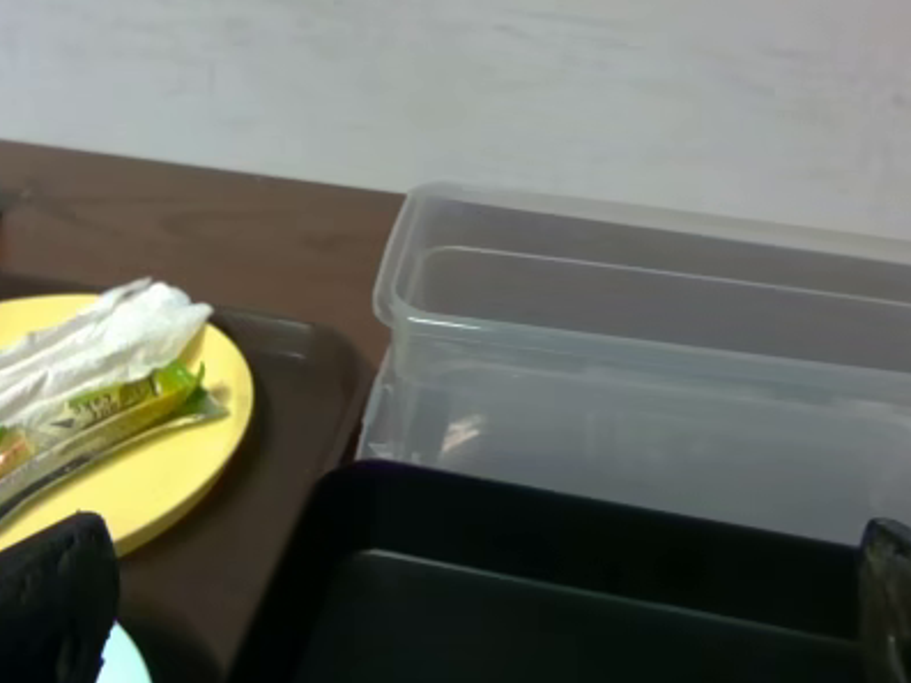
Query: How far must you still advance to be level with the yellow plate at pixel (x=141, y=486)?
Result: ~17.9 cm.
Query: how far left or right do the fingers have to go to be in line with the yellow plate
Result: Left 14.0 cm.
